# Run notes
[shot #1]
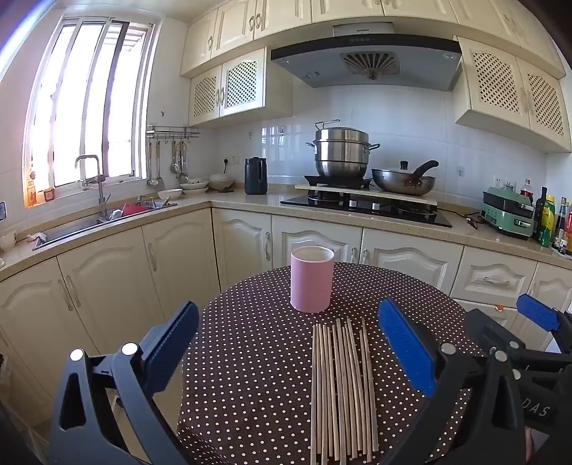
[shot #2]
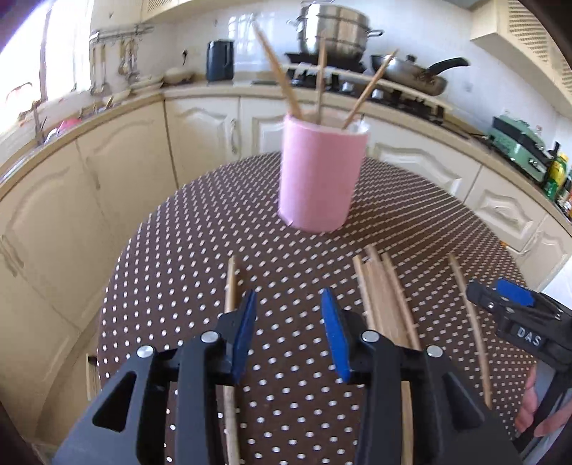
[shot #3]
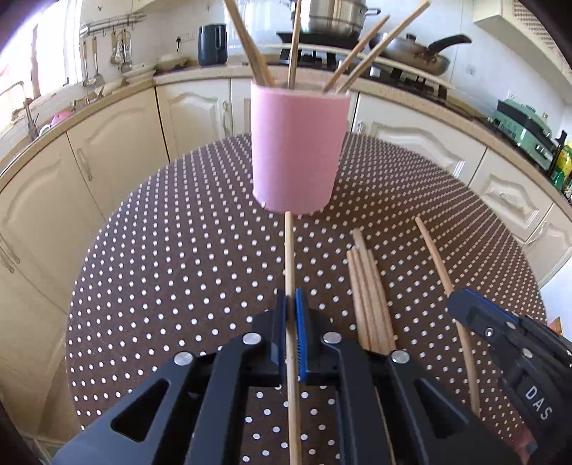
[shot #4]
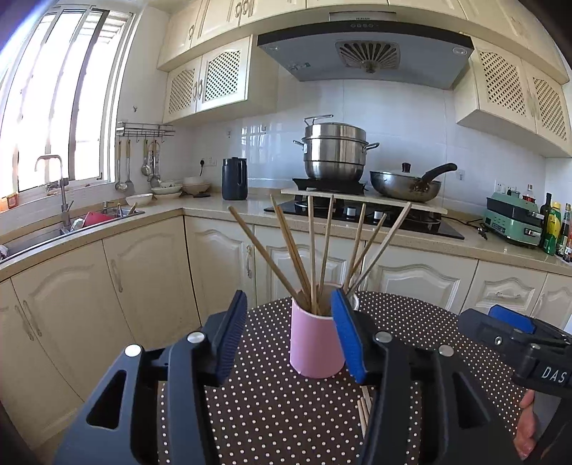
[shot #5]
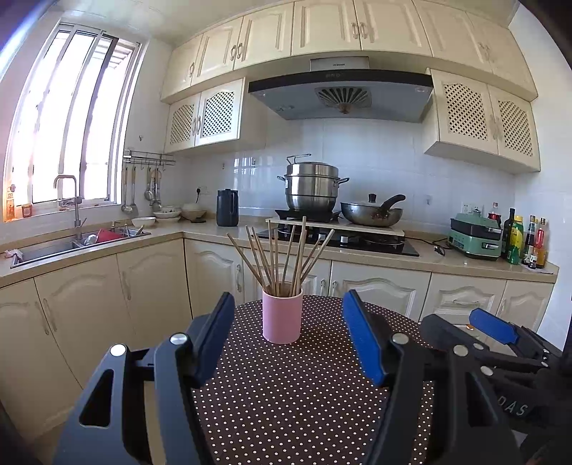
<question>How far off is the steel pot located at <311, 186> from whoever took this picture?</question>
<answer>~103.6 cm.</answer>
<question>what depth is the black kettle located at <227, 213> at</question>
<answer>~131.6 cm.</answer>
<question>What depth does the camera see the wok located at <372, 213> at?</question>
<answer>~90.9 cm.</answer>
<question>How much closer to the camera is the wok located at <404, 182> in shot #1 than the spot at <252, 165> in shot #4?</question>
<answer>59.7 cm.</answer>
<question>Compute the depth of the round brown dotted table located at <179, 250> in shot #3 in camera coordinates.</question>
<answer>~16.7 cm.</answer>
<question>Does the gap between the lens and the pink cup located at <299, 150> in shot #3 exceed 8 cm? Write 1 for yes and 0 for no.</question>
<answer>1</answer>
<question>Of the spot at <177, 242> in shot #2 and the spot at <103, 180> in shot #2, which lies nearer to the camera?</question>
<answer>The spot at <177, 242> in shot #2.</answer>
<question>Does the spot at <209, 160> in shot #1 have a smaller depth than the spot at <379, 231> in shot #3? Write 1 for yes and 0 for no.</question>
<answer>0</answer>
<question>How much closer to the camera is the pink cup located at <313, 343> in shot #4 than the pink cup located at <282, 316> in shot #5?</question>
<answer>16.8 cm.</answer>
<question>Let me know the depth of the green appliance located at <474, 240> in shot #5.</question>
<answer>~73.8 cm.</answer>
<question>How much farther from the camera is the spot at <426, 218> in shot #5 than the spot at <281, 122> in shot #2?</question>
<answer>51.8 cm.</answer>
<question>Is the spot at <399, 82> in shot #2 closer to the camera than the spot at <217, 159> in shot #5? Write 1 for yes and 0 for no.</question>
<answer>1</answer>
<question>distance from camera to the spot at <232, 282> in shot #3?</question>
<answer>~15.2 cm.</answer>
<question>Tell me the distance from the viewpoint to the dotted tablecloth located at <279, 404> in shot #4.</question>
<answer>~21.3 cm.</answer>
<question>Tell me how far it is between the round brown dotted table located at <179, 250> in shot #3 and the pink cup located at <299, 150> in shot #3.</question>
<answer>~12.4 cm.</answer>
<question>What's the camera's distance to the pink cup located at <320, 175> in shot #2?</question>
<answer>~19.1 cm.</answer>
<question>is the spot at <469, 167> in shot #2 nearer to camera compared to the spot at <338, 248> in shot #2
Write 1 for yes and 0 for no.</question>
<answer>0</answer>
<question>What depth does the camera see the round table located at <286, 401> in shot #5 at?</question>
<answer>~27.1 cm.</answer>
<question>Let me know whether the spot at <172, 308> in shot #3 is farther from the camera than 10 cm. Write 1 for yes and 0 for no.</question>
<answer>1</answer>
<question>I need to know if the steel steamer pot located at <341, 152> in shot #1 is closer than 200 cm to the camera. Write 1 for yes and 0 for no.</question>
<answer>1</answer>
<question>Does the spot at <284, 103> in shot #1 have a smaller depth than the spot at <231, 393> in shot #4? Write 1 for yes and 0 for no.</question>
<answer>0</answer>
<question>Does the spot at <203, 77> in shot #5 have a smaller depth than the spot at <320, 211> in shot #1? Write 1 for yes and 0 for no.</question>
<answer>0</answer>
